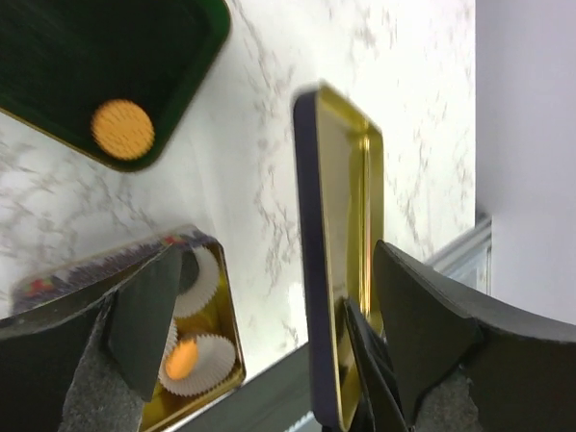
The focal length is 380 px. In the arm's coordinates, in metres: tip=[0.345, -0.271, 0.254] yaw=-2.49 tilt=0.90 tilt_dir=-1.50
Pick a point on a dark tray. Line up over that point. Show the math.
Dark tray: at (60, 43)
Where the gripper would land: (129, 190)
Gap right in the image ≈ -0.047 m
Gap up in the image ≈ 0.120 m
Image right, in the arm's axes = (cos(yaw), sin(yaw)) = (cos(-2.49), sin(-2.49)) = (-0.795, -0.606)
Image up, in the arm's axes = (-sin(yaw), cos(yaw)) = (0.606, -0.795)
Move = gap right × image right + gap up × image up = -0.047 × (-0.795, -0.606) + 0.120 × (0.606, -0.795) = (0.110, -0.067) m
New position = tip + move = (0.345, -0.271) + (0.110, -0.067) = (0.455, -0.338) m
Length of the move = √(0.110² + (-0.067)²) = 0.129 m
Lined up to begin with (within 0.02 m)? 0.129 ≥ 0.02, so no
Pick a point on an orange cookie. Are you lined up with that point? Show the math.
Orange cookie: at (122, 128)
Where the gripper would land: (129, 190)
Gap right in the image ≈ -0.007 m
Gap up in the image ≈ 0.055 m
Image right, in the arm's axes = (cos(yaw), sin(yaw)) = (cos(-2.49), sin(-2.49)) = (-0.795, -0.606)
Image up, in the arm's axes = (-sin(yaw), cos(yaw)) = (0.606, -0.795)
Move = gap right × image right + gap up × image up = -0.007 × (-0.795, -0.606) + 0.055 × (0.606, -0.795) = (0.039, -0.039) m
New position = tip + move = (0.345, -0.271) + (0.039, -0.039) = (0.384, -0.310) m
Length of the move = √(0.039² + (-0.039)²) = 0.055 m
Lined up (within 0.02 m)? 0.055 ≥ 0.02, so no
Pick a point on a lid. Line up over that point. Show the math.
Lid: at (338, 144)
Where the gripper would land: (129, 190)
Gap right in the image ≈ 0.107 m
Gap up in the image ≈ 0.041 m
Image right, in the arm's axes = (cos(yaw), sin(yaw)) = (cos(-2.49), sin(-2.49)) = (-0.795, -0.606)
Image up, in the arm's axes = (-sin(yaw), cos(yaw)) = (0.606, -0.795)
Move = gap right × image right + gap up × image up = 0.107 × (-0.795, -0.606) + 0.041 × (0.606, -0.795) = (-0.060, -0.097) m
New position = tip + move = (0.345, -0.271) + (-0.060, -0.097) = (0.285, -0.368) m
Length of the move = √((-0.060)² + (-0.097)²) = 0.114 m
Lined up to begin with (within 0.02 m)? 0.114 ≥ 0.02, so no
